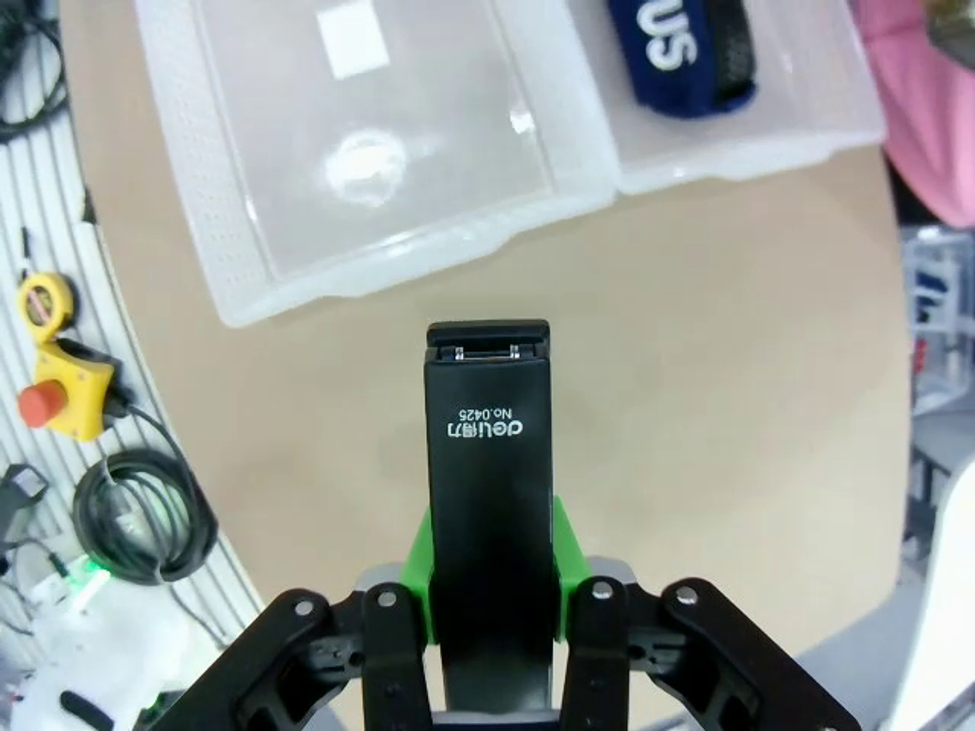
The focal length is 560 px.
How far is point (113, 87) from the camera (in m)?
0.282
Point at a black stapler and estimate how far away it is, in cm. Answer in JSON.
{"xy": [488, 459], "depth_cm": 11.1}
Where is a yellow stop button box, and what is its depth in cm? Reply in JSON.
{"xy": [61, 373], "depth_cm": 39.7}
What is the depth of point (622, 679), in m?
0.078
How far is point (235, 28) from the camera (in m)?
0.284
